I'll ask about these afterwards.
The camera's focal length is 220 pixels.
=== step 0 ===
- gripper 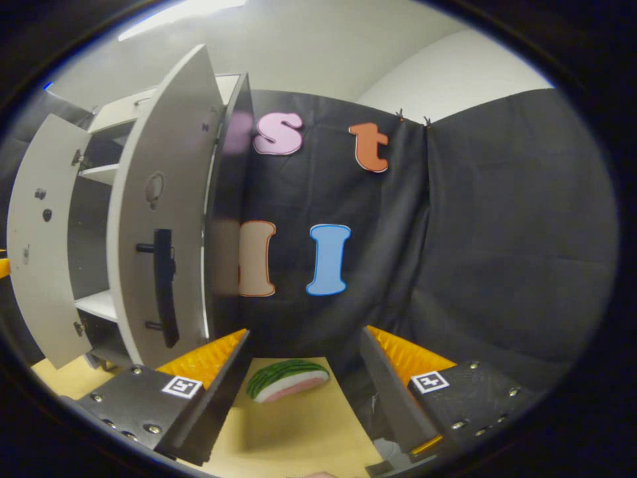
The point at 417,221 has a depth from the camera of 35.3 inches.
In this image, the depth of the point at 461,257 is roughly 27.1 inches.
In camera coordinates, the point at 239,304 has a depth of 28.5 inches.
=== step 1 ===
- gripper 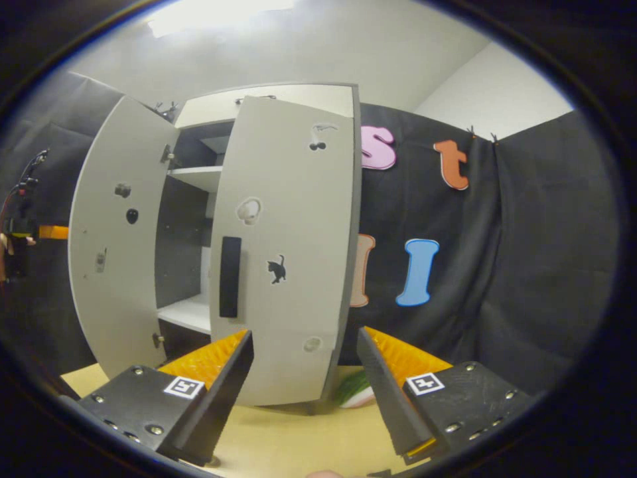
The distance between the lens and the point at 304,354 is 16.2 inches.
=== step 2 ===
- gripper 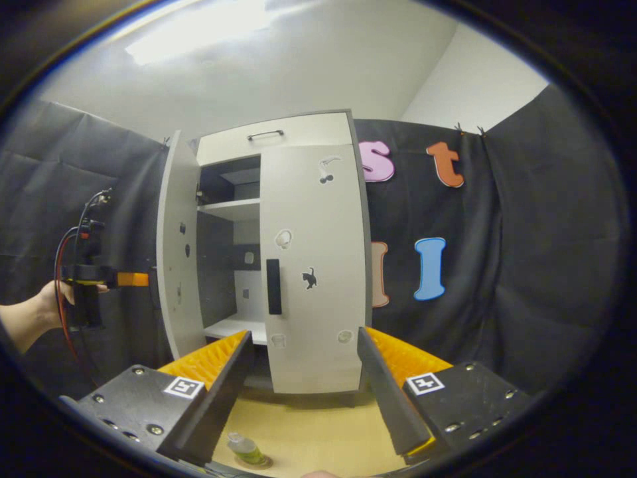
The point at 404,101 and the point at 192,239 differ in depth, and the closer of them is the point at 192,239.
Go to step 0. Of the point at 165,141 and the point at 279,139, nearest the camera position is the point at 165,141.
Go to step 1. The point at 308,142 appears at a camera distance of 15.7 inches.
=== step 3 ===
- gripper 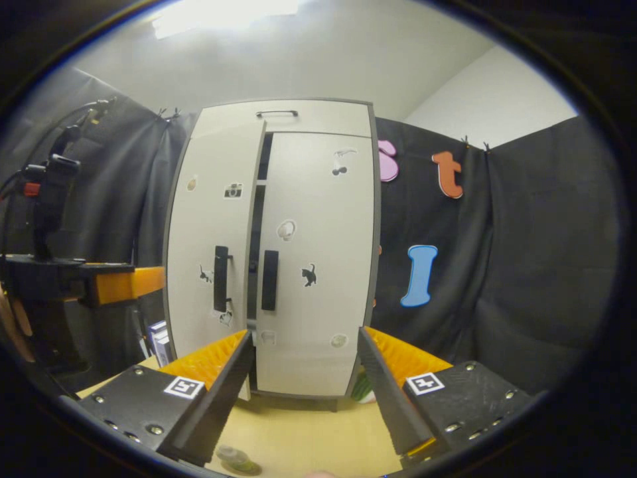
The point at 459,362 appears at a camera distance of 33.2 inches.
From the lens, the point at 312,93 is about 63.4 inches away.
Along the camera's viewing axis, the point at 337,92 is 63.3 inches out.
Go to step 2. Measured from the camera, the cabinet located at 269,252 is 20.6 inches away.
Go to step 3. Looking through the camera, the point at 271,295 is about 17.4 inches away.
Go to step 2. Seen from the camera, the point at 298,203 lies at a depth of 21.1 inches.
